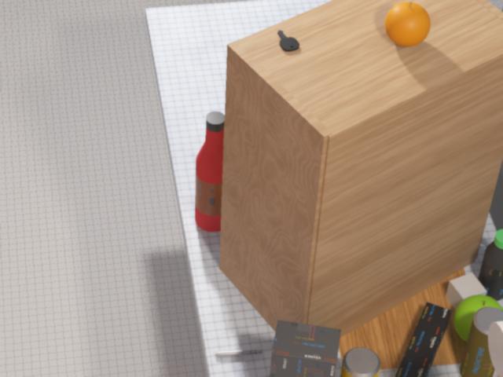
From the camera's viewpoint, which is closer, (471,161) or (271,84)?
(271,84)

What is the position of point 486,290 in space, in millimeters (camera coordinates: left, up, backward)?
(-371, -161, -2017)

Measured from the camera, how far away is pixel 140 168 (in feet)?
10.61

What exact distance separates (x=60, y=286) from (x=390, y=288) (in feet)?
3.91

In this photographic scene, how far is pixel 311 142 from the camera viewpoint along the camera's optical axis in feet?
5.36

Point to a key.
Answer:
(288,42)

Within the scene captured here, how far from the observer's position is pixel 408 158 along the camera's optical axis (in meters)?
1.75

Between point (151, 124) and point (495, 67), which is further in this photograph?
point (151, 124)

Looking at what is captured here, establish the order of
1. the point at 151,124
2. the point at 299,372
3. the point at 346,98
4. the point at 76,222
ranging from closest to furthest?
1. the point at 346,98
2. the point at 299,372
3. the point at 76,222
4. the point at 151,124

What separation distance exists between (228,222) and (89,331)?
101.2cm

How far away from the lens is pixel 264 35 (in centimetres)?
173.6

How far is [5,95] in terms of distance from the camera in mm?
3403

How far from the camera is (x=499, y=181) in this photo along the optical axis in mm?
2797

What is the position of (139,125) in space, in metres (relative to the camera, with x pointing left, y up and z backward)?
(0.293, 0.165, -3.344)

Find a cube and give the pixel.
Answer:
[464,289]

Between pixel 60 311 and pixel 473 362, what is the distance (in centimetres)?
128.2

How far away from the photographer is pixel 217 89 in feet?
7.73

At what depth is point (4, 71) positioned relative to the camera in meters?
3.47

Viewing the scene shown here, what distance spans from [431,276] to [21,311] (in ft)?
3.94
